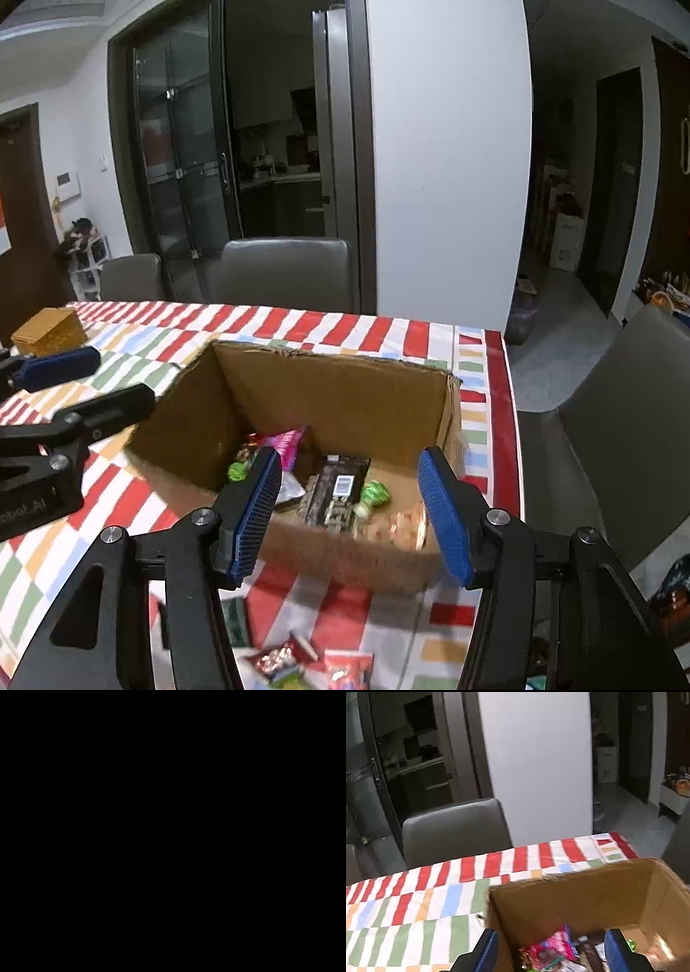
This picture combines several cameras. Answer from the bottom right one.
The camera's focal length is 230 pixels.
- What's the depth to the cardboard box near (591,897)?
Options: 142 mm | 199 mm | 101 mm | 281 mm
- 281 mm
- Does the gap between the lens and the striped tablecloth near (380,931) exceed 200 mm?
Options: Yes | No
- Yes
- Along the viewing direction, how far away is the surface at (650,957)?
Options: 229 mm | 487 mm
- 229 mm
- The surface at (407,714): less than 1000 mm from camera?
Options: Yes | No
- No
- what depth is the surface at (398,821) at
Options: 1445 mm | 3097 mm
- 1445 mm
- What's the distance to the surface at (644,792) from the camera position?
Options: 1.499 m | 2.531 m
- 2.531 m
